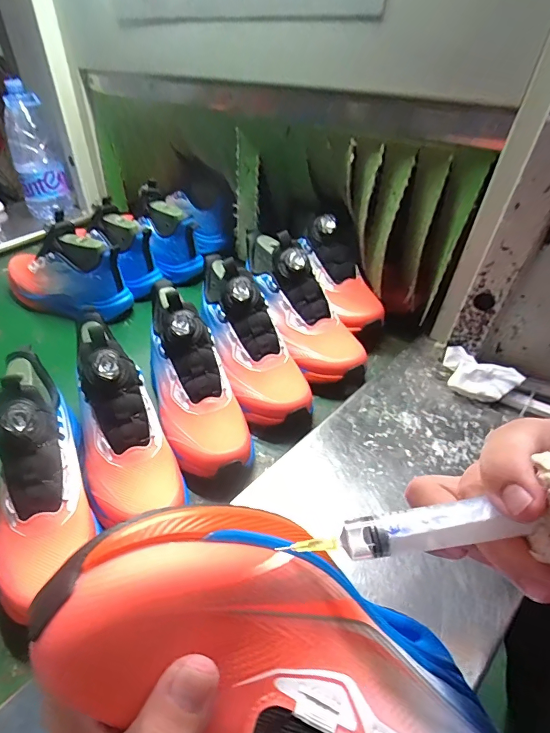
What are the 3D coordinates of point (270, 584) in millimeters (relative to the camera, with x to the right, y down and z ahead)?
(-2, 86, 147)

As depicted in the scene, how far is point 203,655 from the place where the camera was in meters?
0.127

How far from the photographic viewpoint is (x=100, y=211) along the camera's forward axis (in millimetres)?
735

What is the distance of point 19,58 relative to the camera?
927 millimetres

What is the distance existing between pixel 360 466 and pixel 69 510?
0.975ft

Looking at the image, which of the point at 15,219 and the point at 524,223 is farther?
the point at 15,219

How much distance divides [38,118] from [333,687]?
113.1cm

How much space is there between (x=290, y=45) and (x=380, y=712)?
0.722 meters

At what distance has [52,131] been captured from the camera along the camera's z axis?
91.5 cm

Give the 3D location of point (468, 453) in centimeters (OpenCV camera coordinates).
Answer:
(20.4, 10.1, 46.0)

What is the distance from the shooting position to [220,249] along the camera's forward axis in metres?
0.890

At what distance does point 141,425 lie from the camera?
40.3cm

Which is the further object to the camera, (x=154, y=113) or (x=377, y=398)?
(x=154, y=113)

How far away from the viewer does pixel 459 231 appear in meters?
0.571

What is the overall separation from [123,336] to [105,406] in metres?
0.321

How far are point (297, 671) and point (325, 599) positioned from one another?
0.101 ft

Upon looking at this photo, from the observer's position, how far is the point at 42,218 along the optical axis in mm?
985

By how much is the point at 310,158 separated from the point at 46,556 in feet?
2.066

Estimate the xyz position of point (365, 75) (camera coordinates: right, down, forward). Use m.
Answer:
(0.095, -0.324, 0.545)

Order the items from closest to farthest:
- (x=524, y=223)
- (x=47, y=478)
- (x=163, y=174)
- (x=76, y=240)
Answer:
(x=47, y=478), (x=524, y=223), (x=76, y=240), (x=163, y=174)

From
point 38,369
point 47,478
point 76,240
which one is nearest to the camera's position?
point 47,478

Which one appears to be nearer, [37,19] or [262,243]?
[262,243]

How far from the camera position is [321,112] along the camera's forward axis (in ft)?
1.970
